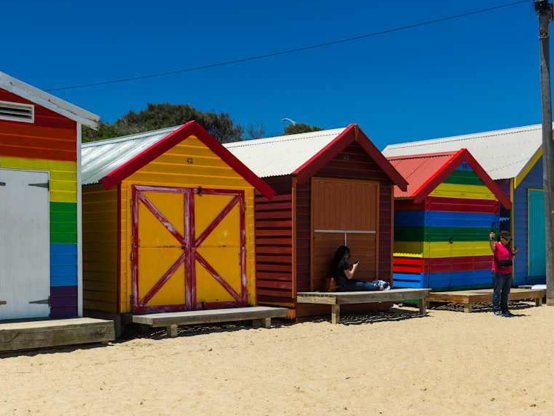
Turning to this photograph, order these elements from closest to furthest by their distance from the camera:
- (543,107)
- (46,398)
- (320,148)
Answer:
1. (46,398)
2. (320,148)
3. (543,107)

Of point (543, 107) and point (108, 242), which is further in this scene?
point (543, 107)

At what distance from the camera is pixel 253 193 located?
539 inches

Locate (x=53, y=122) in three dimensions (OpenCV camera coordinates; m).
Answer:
(-3.14, -1.19, 11.17)

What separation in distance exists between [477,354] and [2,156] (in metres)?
6.85

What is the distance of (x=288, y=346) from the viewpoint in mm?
11189

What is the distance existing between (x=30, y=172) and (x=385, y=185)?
24.1 ft

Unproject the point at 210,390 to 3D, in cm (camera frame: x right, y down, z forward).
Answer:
(-68, 185, 808)

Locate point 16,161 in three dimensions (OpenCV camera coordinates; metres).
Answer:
(-3.54, -0.63, 10.80)

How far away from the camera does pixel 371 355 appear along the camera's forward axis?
1044 cm

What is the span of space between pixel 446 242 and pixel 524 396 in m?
9.15

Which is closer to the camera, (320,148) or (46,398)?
(46,398)

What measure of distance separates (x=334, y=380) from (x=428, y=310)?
833 cm

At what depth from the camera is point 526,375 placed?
9.13 meters

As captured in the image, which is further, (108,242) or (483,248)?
(483,248)

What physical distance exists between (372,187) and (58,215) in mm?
6569

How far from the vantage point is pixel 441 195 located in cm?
1694

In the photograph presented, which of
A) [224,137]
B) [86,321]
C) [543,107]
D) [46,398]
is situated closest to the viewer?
[46,398]

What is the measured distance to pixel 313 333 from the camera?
41.5 ft

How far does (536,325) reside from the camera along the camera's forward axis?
45.7ft

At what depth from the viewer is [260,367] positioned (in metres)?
9.45

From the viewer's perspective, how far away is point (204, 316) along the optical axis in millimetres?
12001

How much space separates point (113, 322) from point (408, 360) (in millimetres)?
3971
